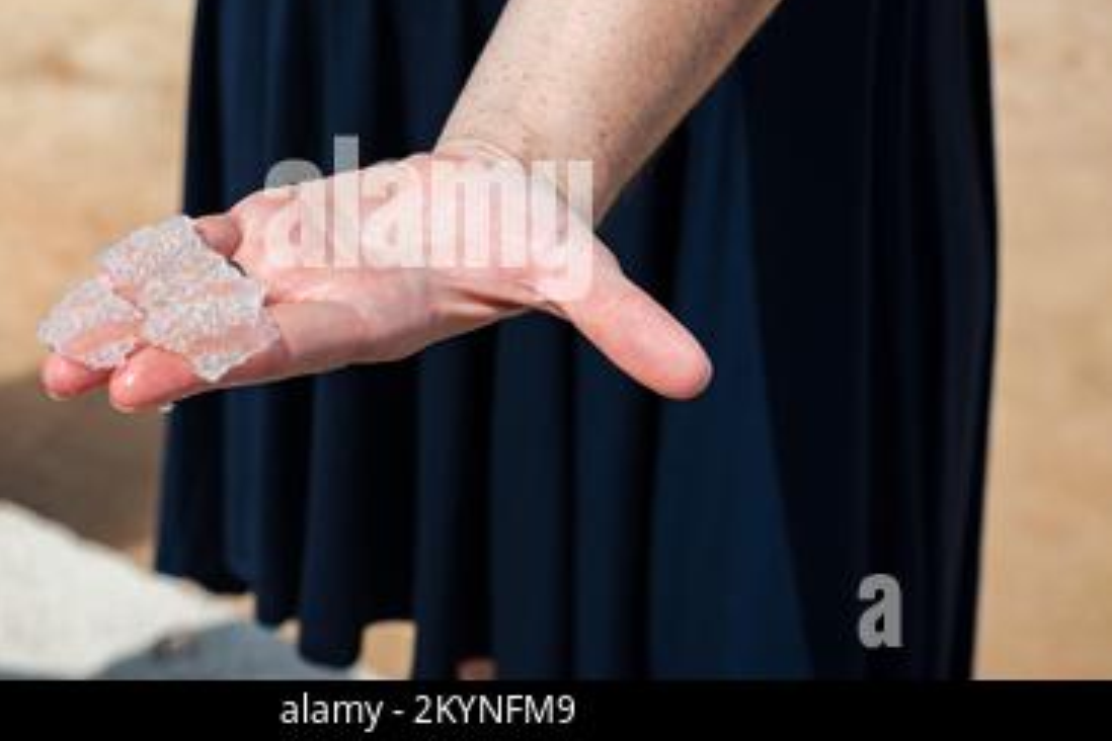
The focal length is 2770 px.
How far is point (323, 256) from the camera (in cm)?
84.6
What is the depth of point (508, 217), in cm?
84.1
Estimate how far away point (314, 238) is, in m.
0.851
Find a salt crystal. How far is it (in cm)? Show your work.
Location: (162, 305)
Edges: (50, 314), (262, 302)
Size in the image = √((262 - 50)² + (314 - 302)²) = 212 px
Actual size ≈ 6.4 cm
Depth = focal length × actual size / size in the image = 2770 × 6.4 / 212 = 83.6 cm
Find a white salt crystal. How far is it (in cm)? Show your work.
Location: (92, 326)
Edges: (41, 323), (138, 329)
Size in the image = √((138 - 41)² + (329 - 323)²) = 97 px
Actual size ≈ 2.9 cm
Depth = focal length × actual size / size in the image = 2770 × 2.9 / 97 = 82.8 cm
